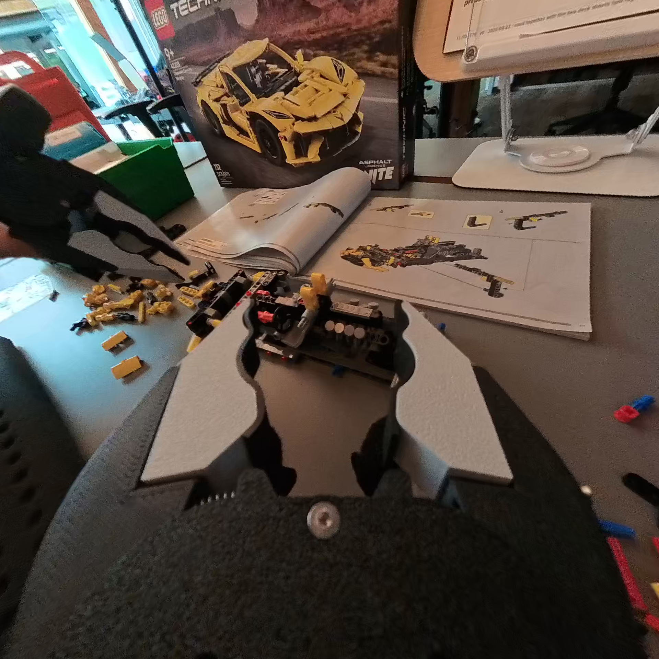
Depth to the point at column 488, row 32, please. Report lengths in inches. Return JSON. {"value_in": 10.6}
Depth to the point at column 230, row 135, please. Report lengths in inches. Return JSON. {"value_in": 18.7}
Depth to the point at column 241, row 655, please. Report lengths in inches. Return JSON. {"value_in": 1.4}
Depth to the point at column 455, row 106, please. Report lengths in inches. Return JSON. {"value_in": 70.2}
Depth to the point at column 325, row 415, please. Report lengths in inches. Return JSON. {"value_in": 7.9}
